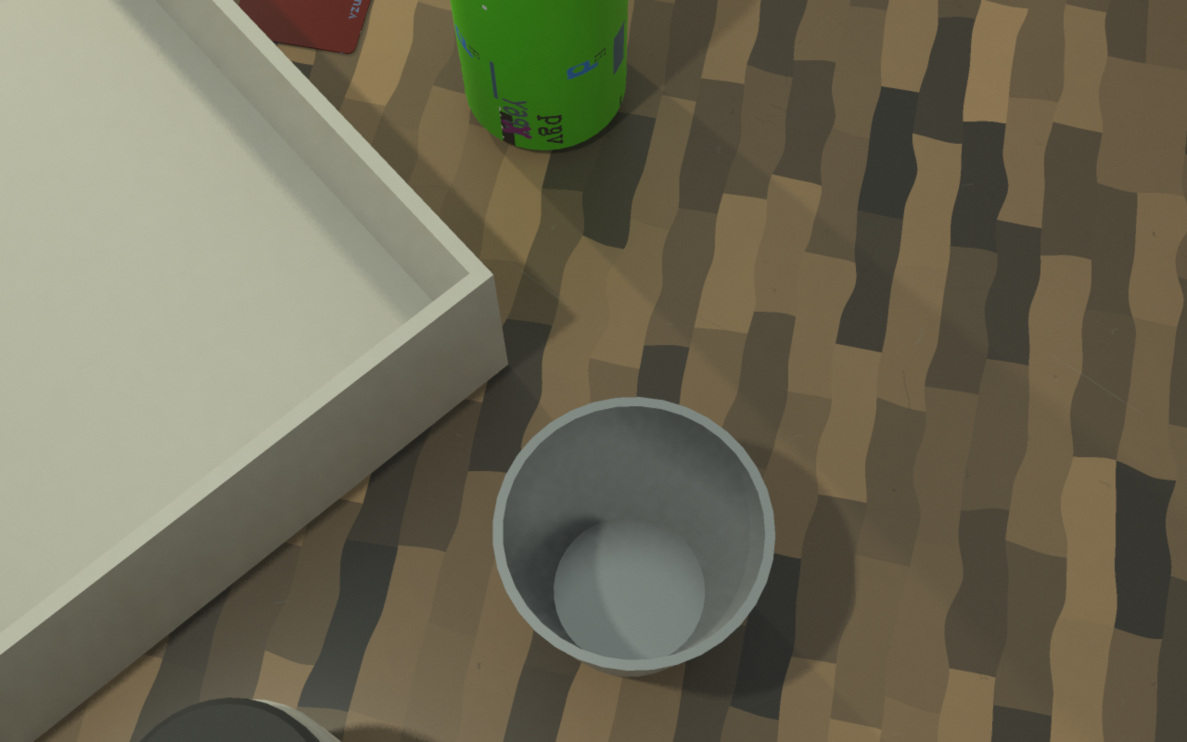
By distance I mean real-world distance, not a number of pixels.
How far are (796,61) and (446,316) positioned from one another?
0.690 ft

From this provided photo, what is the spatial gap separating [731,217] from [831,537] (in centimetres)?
13.3

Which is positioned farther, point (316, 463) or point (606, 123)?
point (606, 123)

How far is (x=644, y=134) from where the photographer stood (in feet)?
1.823

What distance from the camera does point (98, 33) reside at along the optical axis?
0.573 m

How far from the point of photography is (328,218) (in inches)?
21.20

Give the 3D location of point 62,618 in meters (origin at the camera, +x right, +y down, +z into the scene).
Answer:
(-0.159, 0.074, 0.413)

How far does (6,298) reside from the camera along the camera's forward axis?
526mm

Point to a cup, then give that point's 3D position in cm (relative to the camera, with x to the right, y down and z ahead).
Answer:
(633, 534), at (1.4, 5.8, 48.8)

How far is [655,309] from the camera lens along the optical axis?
526 mm

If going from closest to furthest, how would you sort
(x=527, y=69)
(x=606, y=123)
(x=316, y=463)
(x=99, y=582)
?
(x=99, y=582) → (x=316, y=463) → (x=527, y=69) → (x=606, y=123)

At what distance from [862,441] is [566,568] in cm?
11.9

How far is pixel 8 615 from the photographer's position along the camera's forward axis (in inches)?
18.87

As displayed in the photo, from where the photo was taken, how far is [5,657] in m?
0.405

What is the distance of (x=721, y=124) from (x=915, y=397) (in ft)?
0.448

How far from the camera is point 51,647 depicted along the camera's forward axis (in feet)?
1.385

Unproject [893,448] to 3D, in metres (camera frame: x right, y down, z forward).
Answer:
(0.110, 0.028, 0.504)

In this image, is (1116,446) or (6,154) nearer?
(1116,446)
